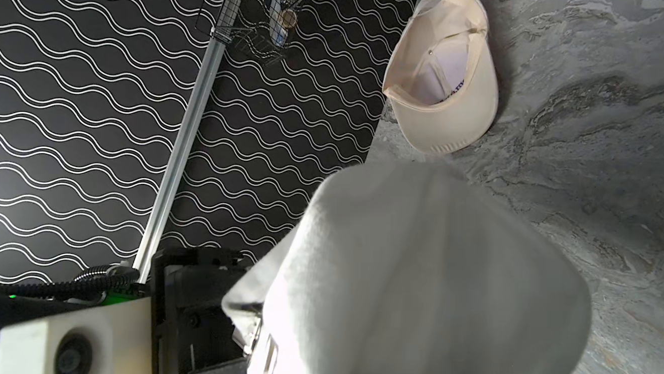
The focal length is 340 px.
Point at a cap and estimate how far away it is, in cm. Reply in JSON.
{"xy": [439, 86], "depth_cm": 67.3}
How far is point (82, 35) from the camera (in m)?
0.601
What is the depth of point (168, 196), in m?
0.689
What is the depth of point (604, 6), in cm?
44.2
